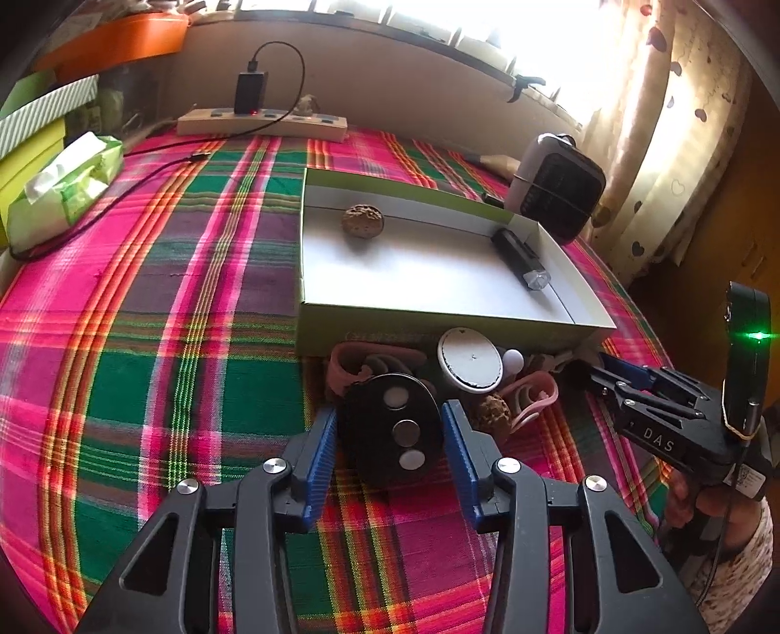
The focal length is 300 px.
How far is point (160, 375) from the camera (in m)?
0.109
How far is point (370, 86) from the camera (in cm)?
41.4
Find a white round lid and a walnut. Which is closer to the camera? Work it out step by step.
White round lid: pixel (469, 360), depth ≈ 13.0 cm
Walnut: pixel (361, 221), depth ≈ 19.4 cm
Depths: 13.0 < 19.4
Closer to the camera: white round lid
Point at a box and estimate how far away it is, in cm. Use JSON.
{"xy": [432, 276], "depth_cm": 21.0}
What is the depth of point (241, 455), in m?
0.103
